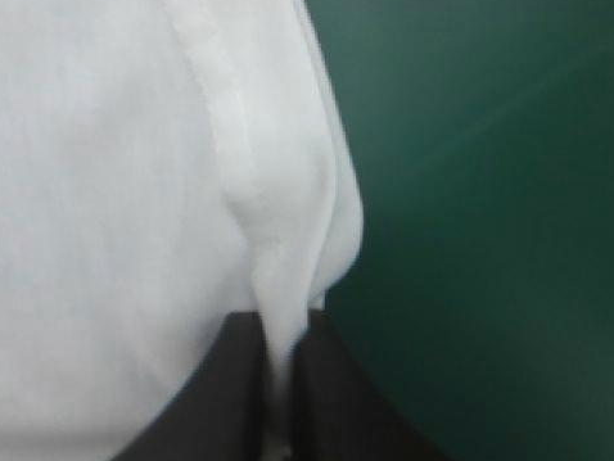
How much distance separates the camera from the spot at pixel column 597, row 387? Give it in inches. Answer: It's about 5.4 in away.
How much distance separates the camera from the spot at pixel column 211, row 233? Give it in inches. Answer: It's about 4.6 in away.
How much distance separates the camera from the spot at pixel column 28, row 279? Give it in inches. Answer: It's about 4.6 in away.
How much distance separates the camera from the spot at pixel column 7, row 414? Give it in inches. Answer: It's about 4.7 in away.
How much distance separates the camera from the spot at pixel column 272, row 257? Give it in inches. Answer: It's about 4.6 in away.
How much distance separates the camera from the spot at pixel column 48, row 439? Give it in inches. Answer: It's about 4.8 in away.
